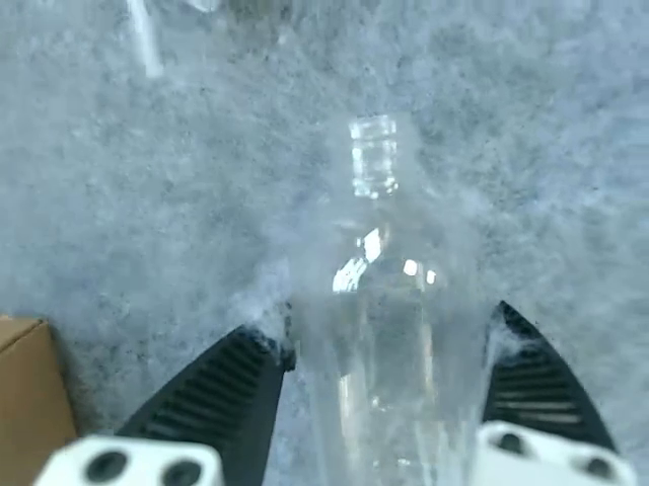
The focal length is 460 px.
The point at x=139, y=326 — depth in meters?
0.141 meters.
What's the spatial distance between the point at x=139, y=326 and the cardboard box at x=26, y=395 in meters?
0.035 meters.
If you measured from the camera, would the cardboard box at x=26, y=395 or the point at x=620, y=50 be closer?
The point at x=620, y=50.
Depth reading at the point at x=329, y=462 in meters?
0.146 meters.
does the point at x=545, y=447 exceed 0.09 meters in distance from the camera
No.
